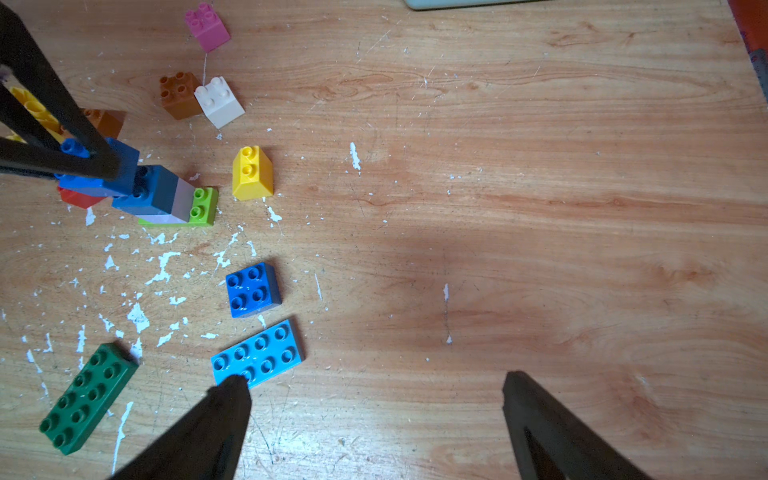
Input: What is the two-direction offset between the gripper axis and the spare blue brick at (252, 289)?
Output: Left by 0.096m, down by 0.041m.
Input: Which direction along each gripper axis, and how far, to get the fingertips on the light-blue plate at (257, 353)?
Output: Left by 0.091m, down by 0.079m, forward by 0.081m.
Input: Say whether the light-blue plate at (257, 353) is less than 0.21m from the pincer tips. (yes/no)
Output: Yes.
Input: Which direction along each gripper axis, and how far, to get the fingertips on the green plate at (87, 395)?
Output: Left by 0.214m, down by 0.101m, forward by 0.064m.
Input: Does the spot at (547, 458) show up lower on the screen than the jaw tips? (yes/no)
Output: Yes.
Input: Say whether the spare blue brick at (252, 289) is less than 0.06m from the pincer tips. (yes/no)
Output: No.
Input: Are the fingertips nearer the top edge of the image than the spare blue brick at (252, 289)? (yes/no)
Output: No.
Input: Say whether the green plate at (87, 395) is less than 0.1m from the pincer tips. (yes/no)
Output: No.
